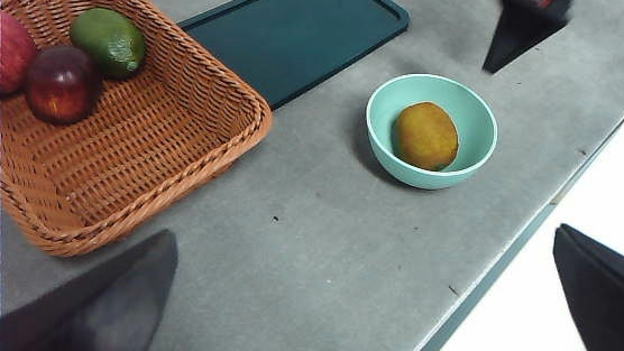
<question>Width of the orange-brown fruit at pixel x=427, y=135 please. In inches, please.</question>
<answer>2.2 inches</answer>
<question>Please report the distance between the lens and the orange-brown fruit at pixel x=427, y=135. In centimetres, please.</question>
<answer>46.6 centimetres</answer>
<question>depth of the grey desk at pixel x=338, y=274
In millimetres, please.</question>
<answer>411 millimetres</answer>
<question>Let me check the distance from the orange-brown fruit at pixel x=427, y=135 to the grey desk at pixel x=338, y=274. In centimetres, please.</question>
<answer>14.6 centimetres</answer>
